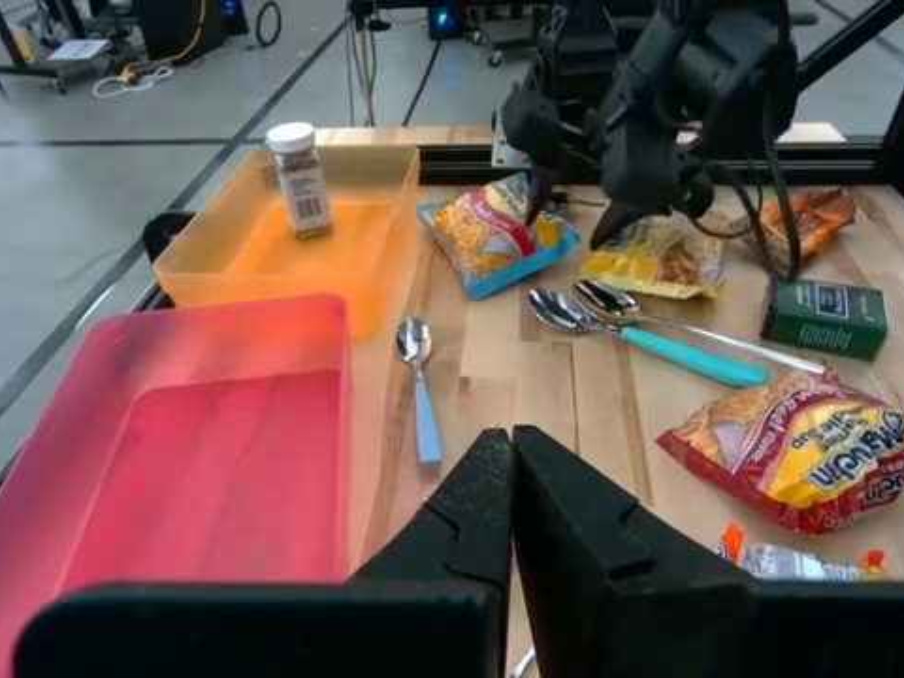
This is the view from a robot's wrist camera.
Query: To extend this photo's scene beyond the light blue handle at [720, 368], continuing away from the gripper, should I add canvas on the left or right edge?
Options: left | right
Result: right
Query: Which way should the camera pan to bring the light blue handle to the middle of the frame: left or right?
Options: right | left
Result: right
